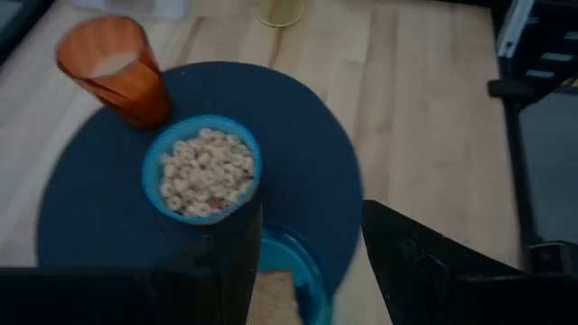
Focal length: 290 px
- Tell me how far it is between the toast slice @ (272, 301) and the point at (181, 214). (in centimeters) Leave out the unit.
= 12.6
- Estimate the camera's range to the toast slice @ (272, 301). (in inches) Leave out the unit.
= 11.4
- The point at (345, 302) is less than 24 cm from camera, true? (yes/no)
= no
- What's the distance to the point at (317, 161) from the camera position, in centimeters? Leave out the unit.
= 36.8
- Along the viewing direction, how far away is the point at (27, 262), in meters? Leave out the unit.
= 0.318
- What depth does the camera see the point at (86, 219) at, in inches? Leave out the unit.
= 13.3
